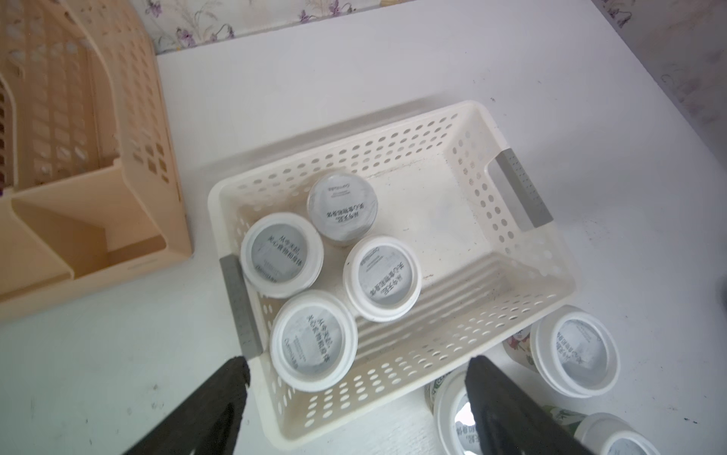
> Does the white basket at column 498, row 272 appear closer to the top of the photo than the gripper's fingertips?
yes
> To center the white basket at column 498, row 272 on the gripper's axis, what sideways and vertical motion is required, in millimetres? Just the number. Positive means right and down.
[+170, +101]
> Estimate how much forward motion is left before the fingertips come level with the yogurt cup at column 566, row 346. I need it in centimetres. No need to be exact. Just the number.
10
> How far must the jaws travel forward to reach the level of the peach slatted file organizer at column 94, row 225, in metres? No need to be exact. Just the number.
0.17
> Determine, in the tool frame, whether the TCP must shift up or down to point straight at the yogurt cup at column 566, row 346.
down
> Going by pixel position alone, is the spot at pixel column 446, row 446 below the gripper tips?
yes
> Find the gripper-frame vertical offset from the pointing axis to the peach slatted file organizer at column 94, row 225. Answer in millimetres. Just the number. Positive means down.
+32
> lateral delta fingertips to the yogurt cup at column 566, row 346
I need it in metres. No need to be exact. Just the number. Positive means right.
+0.19
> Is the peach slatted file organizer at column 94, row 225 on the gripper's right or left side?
left
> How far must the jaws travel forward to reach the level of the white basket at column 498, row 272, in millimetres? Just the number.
190
